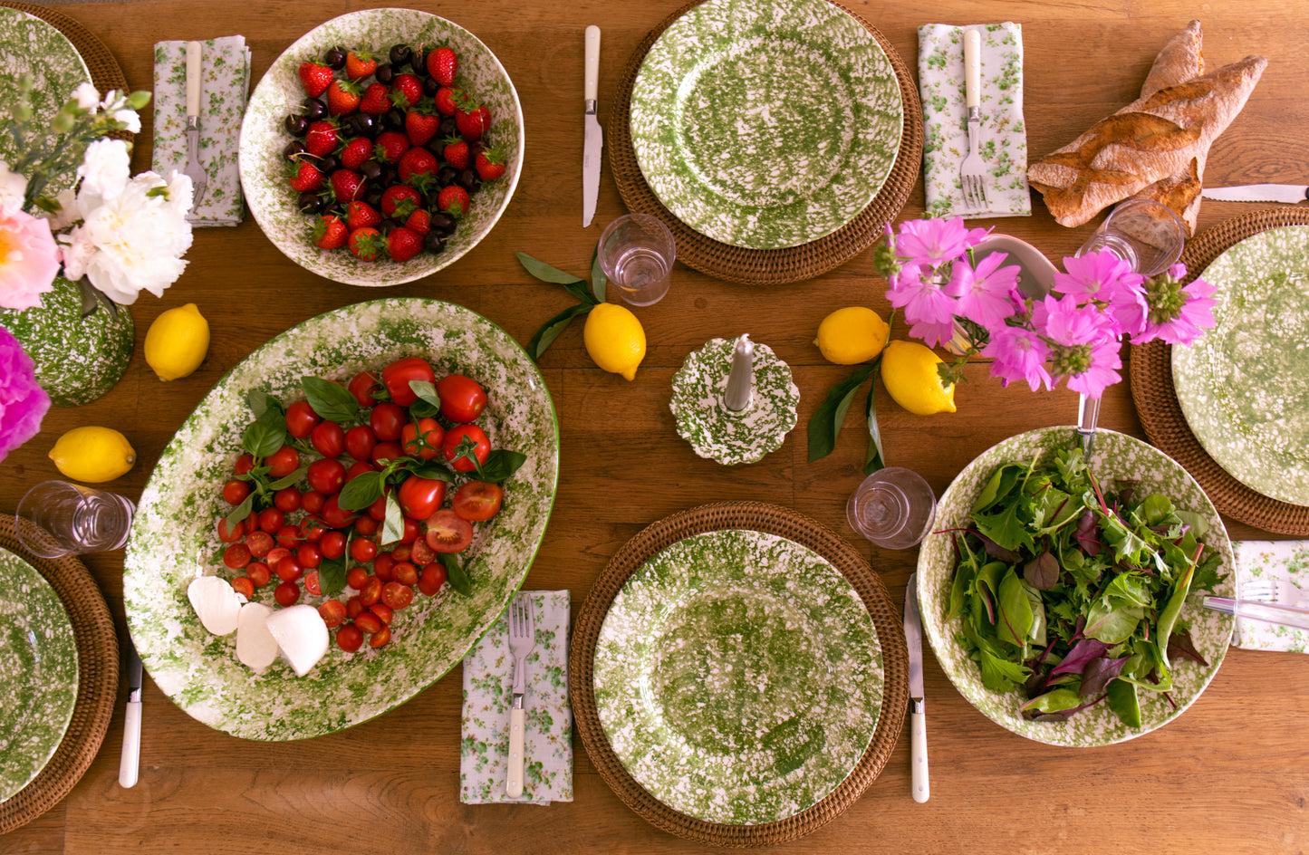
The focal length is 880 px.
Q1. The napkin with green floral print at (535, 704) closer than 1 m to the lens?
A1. Yes.

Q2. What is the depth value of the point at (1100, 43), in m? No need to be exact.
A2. Approximately 0.93 m.

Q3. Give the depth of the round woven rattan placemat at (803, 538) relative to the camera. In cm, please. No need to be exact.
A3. Approximately 87 cm.

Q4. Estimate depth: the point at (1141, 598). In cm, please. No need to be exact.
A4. Approximately 80 cm.

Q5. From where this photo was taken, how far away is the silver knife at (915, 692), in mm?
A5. Approximately 851 mm.

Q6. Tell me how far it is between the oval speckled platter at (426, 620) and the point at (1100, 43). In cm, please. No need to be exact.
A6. Approximately 92 cm.

